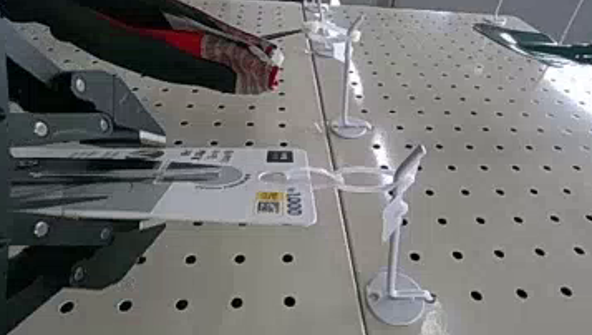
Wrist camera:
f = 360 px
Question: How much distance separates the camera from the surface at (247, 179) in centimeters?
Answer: 14.2

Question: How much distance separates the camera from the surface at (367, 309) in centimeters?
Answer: 19.5

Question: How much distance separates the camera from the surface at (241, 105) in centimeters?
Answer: 35.3

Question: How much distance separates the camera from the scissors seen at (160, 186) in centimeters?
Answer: 13.5

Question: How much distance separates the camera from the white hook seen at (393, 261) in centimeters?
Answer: 17.9

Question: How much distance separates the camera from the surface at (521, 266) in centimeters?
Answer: 22.2

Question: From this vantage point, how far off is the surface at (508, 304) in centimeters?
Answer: 20.1

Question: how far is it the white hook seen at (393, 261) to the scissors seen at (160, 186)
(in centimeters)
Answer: 11.6

